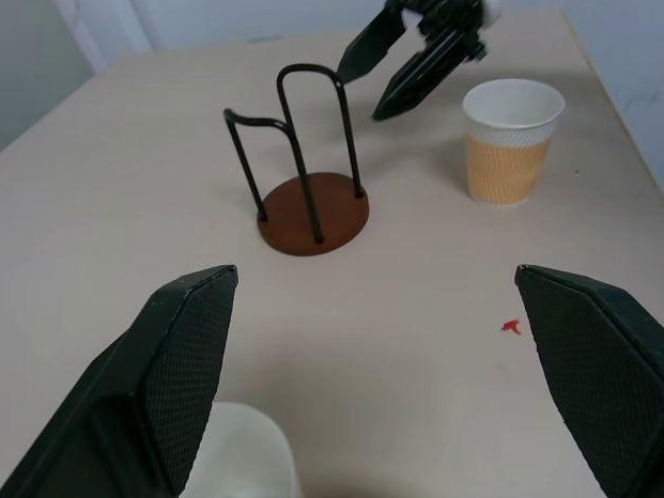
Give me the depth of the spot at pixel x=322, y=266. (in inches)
Roughly 13.5 inches from the viewpoint.
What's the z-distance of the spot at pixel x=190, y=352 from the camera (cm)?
Its depth is about 7.3 centimeters.
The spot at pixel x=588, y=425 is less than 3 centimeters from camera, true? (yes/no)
no
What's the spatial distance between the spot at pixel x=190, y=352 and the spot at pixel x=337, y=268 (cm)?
I'd say 26.7 centimeters.
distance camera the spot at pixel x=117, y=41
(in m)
That's 0.835 meters.
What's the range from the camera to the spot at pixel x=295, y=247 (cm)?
Somewhere near 35.5 centimeters.
